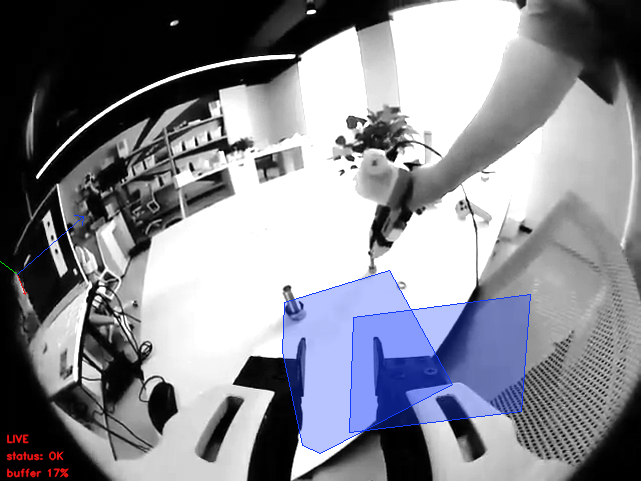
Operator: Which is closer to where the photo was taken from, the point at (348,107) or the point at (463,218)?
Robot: point at (463,218)
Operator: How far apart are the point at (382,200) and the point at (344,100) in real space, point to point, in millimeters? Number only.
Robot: 3890
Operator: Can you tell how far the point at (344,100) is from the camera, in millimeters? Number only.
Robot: 3237
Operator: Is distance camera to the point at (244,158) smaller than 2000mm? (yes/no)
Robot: No
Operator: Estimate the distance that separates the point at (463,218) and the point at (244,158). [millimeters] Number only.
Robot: 3136
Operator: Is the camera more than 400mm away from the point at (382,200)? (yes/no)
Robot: No
